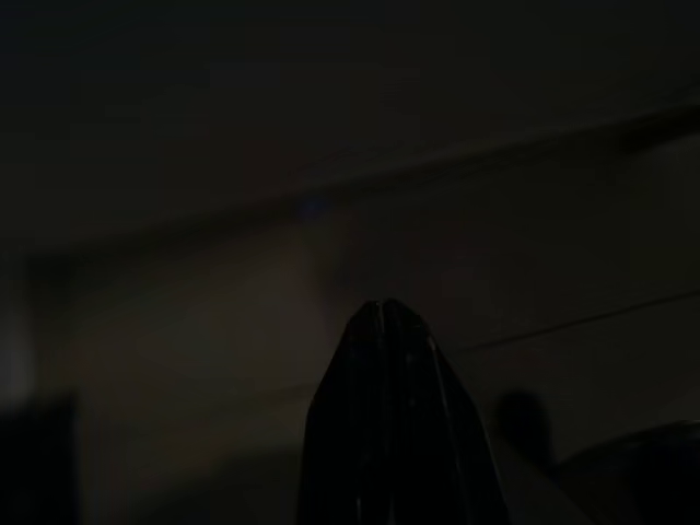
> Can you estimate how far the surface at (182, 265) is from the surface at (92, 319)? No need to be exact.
Approx. 0.17 m
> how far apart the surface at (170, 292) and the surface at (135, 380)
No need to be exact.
Approx. 0.15 m
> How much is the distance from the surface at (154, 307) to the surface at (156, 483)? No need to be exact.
Approx. 0.27 m
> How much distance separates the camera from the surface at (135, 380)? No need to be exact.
Approx. 0.70 m
